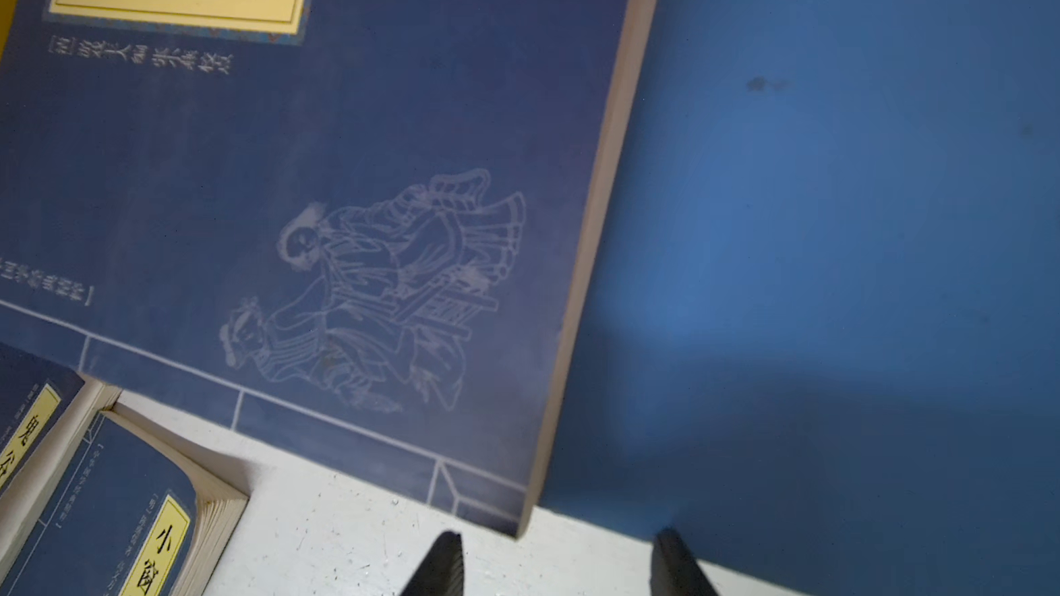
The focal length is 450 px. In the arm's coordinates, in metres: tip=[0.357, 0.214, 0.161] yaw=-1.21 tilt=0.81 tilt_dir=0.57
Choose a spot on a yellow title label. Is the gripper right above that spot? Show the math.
Yellow title label: at (44, 406)
Where the gripper would land: (556, 547)
Error right in the picture ≈ -0.361 m
Error up in the picture ≈ 0.049 m
Picture right, in the arm's axes = (cos(yaw), sin(yaw)) = (cos(-1.21), sin(-1.21)) = (0.353, -0.936)
Picture up, in the arm's axes = (-sin(yaw), cos(yaw)) = (0.936, 0.353)
Move = error right · picture right + error up · picture up = -0.361 · (0.353, -0.936) + 0.049 · (0.936, 0.353) = (-0.082, 0.355) m
Goal = tip + move = (0.357, 0.214) + (-0.082, 0.355) = (0.275, 0.569) m
Length of the move = √((-0.082)² + 0.355²) = 0.364 m
Lined up (within 0.02 m)? 0.364 ≥ 0.02, so no
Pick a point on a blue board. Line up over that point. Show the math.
Blue board: at (889, 375)
Where the gripper would land: (556, 547)
Error right in the picture ≈ 0.072 m
Error up in the picture ≈ 0.033 m
Picture right, in the arm's axes = (cos(yaw), sin(yaw)) = (cos(-1.21), sin(-1.21)) = (0.353, -0.936)
Picture up, in the arm's axes = (-sin(yaw), cos(yaw)) = (0.936, 0.353)
Move = error right · picture right + error up · picture up = 0.072 · (0.353, -0.936) + 0.033 · (0.936, 0.353) = (0.056, -0.056) m
Goal = tip + move = (0.357, 0.214) + (0.056, -0.056) = (0.413, 0.158) m
Length of the move = √(0.056² + (-0.056)²) = 0.079 m
Lined up already (within 0.02 m)? 0.079 ≥ 0.02, so no
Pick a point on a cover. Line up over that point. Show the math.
Cover: at (269, 203)
Where the gripper would land: (556, 547)
Error right in the picture ≈ -0.059 m
Error up in the picture ≈ 0.069 m
Picture right, in the arm's axes = (cos(yaw), sin(yaw)) = (cos(-1.21), sin(-1.21)) = (0.353, -0.936)
Picture up, in the arm's axes = (-sin(yaw), cos(yaw)) = (0.936, 0.353)
Move = error right · picture right + error up · picture up = -0.059 · (0.353, -0.936) + 0.069 · (0.936, 0.353) = (0.044, 0.080) m
Goal = tip + move = (0.357, 0.214) + (0.044, 0.080) = (0.401, 0.294) m
Length of the move = √(0.044² + 0.080²) = 0.091 m
Lined up already (within 0.02 m)? 0.091 ≥ 0.02, so no
